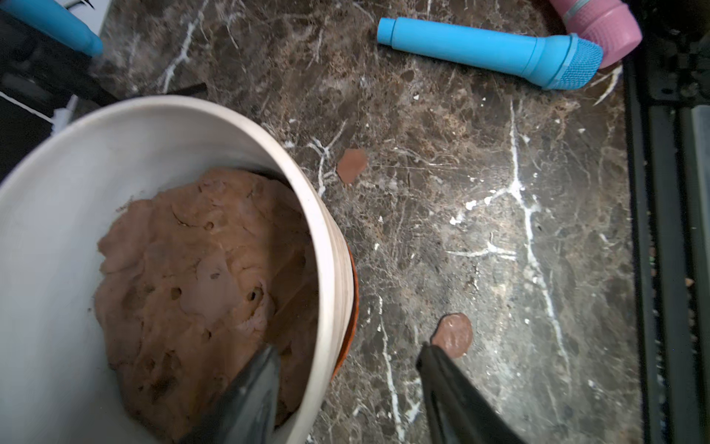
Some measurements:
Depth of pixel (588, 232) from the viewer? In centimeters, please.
Somewhere near 25.9 centimeters.
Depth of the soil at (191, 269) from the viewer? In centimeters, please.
Somewhere near 17.9 centimeters.
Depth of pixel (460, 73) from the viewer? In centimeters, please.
Somewhere near 30.7 centimeters.
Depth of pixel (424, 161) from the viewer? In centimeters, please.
Somewhere near 29.1 centimeters.
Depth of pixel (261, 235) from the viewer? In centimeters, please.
Somewhere near 18.0 centimeters.
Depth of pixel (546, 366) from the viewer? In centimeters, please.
Somewhere near 24.2 centimeters.
